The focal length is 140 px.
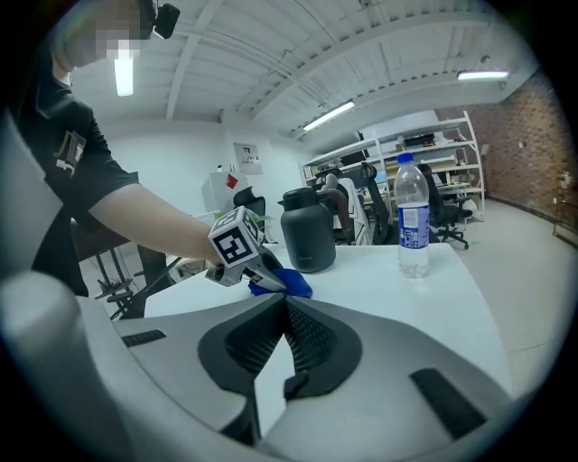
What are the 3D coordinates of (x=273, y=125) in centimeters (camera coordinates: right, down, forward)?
(-36.4, -231.6, 263.9)

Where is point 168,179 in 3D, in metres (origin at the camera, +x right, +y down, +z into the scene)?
(-1.652, -0.676, 1.441)

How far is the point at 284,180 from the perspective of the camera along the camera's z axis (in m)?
2.793

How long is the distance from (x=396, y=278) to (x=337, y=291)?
0.422 feet

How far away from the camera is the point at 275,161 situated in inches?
103.73

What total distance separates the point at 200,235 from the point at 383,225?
122.6 cm

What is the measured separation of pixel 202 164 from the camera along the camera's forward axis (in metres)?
1.765

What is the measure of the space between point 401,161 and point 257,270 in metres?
0.326

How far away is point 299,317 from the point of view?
8.5 centimetres

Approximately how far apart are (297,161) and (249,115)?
1.498m

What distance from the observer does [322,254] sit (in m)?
0.328

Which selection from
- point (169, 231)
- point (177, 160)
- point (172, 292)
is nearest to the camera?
point (169, 231)

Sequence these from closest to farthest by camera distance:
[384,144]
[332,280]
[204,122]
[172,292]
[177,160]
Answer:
[332,280] → [172,292] → [177,160] → [204,122] → [384,144]

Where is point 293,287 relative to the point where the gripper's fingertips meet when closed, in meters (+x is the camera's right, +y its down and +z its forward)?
(0.017, 0.073, 0.171)

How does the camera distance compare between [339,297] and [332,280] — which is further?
[332,280]

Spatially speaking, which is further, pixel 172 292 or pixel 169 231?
pixel 172 292

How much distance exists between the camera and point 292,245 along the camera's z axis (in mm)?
345

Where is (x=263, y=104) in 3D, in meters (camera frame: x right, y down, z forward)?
(-0.461, -2.198, 1.891)

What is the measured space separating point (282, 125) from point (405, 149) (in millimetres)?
2660

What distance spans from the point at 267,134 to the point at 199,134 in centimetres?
137.0

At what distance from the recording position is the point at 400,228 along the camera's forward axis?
218 millimetres

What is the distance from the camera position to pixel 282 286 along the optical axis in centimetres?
26.9

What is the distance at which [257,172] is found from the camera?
233.5 centimetres

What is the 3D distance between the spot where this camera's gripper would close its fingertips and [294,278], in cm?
18.5

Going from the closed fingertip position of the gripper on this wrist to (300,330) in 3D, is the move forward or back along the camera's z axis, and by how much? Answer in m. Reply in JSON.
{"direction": "back", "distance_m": 0.023}

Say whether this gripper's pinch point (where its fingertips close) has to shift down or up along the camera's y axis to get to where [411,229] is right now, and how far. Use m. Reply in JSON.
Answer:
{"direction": "up", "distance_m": 0.051}

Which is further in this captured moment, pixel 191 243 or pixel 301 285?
pixel 301 285
